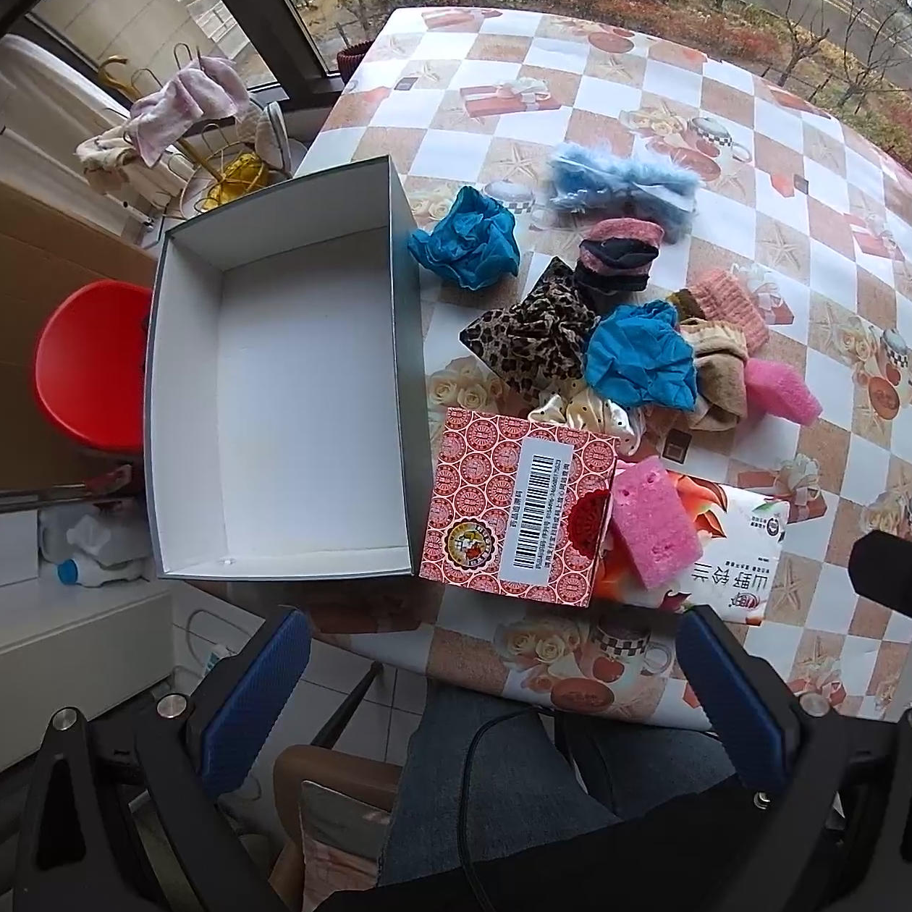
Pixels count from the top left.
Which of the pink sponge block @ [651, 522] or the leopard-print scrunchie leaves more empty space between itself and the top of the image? The pink sponge block
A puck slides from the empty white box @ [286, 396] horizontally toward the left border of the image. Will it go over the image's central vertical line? No
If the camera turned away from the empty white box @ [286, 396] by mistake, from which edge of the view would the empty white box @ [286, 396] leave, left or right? Left
